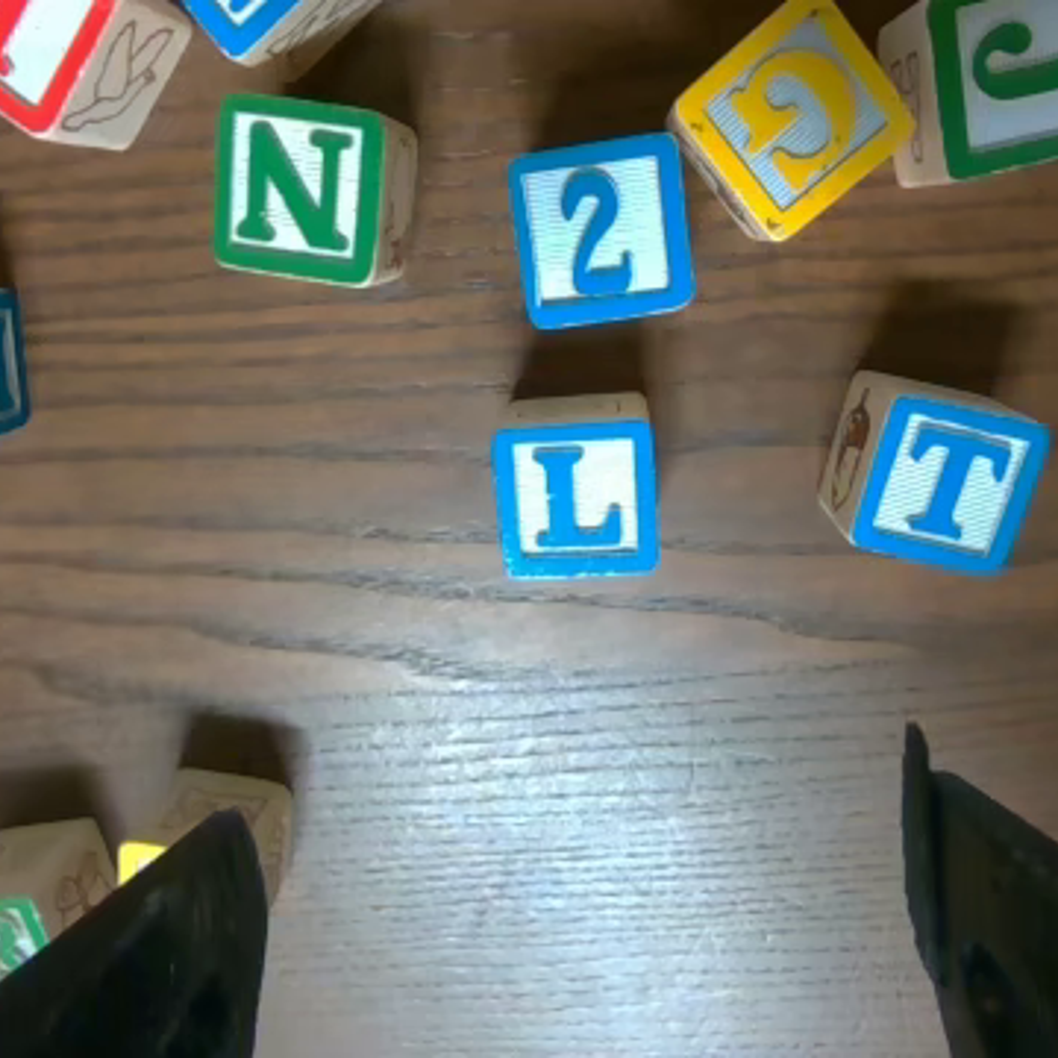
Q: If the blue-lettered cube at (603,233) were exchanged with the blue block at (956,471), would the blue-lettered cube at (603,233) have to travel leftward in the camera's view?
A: no
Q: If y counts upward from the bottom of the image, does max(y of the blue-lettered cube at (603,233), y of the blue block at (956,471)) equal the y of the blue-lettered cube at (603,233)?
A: yes
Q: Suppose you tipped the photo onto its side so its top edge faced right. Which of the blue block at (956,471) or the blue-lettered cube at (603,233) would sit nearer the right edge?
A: the blue-lettered cube
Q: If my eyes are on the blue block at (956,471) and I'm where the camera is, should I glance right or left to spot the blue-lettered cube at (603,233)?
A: left
